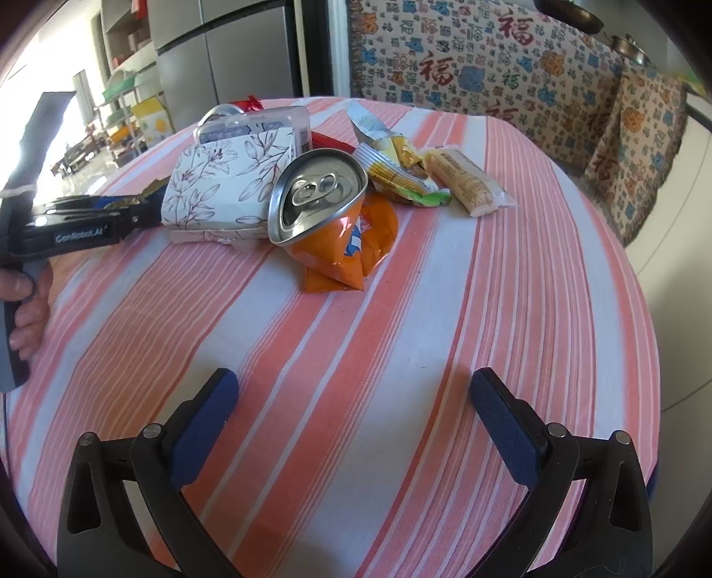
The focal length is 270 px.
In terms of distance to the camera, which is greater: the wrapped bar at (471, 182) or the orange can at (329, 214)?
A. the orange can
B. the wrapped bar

B

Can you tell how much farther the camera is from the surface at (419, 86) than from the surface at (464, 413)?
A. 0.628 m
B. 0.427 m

A

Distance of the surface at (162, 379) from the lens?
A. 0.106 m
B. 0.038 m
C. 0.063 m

A

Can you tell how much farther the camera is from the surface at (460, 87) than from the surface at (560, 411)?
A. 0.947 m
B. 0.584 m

B

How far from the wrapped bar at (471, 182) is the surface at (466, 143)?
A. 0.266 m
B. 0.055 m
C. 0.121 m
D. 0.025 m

C

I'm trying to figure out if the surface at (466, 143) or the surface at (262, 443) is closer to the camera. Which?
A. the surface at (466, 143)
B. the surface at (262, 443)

B

